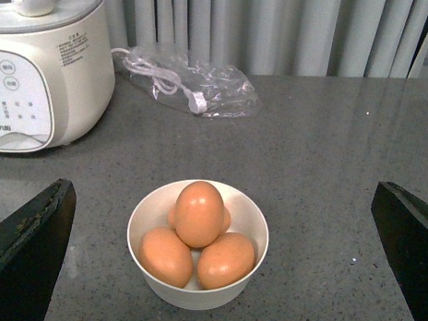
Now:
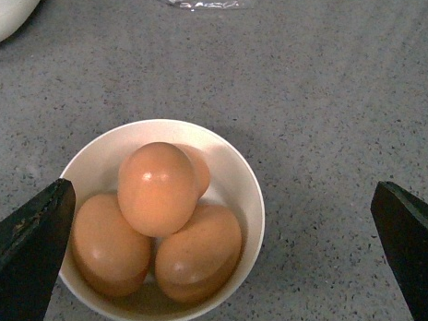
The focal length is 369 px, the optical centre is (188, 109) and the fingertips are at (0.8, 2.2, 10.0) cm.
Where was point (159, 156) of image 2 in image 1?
[200, 189]
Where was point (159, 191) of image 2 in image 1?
[200, 211]
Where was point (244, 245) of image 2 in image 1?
[257, 257]
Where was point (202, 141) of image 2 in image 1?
[225, 193]
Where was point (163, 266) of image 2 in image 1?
[203, 265]
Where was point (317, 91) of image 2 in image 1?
[305, 170]
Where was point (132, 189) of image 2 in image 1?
[182, 213]
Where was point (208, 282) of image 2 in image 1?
[234, 274]
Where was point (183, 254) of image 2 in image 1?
[215, 255]
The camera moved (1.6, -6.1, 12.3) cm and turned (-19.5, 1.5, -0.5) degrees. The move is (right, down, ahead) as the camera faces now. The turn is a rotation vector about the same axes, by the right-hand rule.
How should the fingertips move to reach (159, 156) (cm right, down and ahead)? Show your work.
Same point in image 1: (200, 189)
Lens distortion: small
Corrected for the turn = (200, 189) rotated by (19.5, -1.5, 0.5) degrees = (190, 62)
Parallax in y = 62 - 156 = -94 px
Pixels from centre = 62 - 109 = -47 px
Depth = (focal length * move down - pixels from centre * move ahead) / parallax = (369 * (-6.1) - (-47) * 12.3) / (-94) = (-2250.9 - (-578.1)) / (-94) = -1672.8 / (-94) = 17.8 cm
Right of the camera = (x - centre x) * depth / focal length = (159 - 188) * 17.8 / 369 = -1.4 cm
Down from the camera = (y - centre y) * depth / focal length = (156 - 109) * 17.8 / 369 = 2.3 cm
From the fingertips = (right, down, depth) - fingertips = (-1.4, 2.3, 17.8) - (0.8, 2.2, 10.0) = (-2.2, 0.1, 7.8) cm
Between the fingers? no
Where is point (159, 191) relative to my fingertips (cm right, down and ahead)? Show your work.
Same point in image 1: (200, 211)
Lens distortion: small
Corrected for the turn = (200, 211) rotated by (19.5, -1.5, 0.5) degrees = (190, 83)
Parallax in y = 83 - 191 = -108 px
Pixels from centre = 83 - 109 = -26 px
Depth = (focal length * move down - pixels from centre * move ahead) / parallax = (369 * (-6.1) - (-26) * 12.3) / (-108) = (-2250.9 - (-319.8)) / (-108) = -1931.1 / (-108) = 17.9 cm
Right of the camera = (x - centre x) * depth / focal length = (159 - 188) * 17.9 / 369 = -1.4 cm
Down from the camera = (y - centre y) * depth / focal length = (191 - 109) * 17.9 / 369 = 4.0 cm
From the fingertips = (right, down, depth) - fingertips = (-1.4, 4.0, 17.9) - (0.8, 2.2, 10.0) = (-2.2, 1.8, 7.9) cm
Between the fingers? no
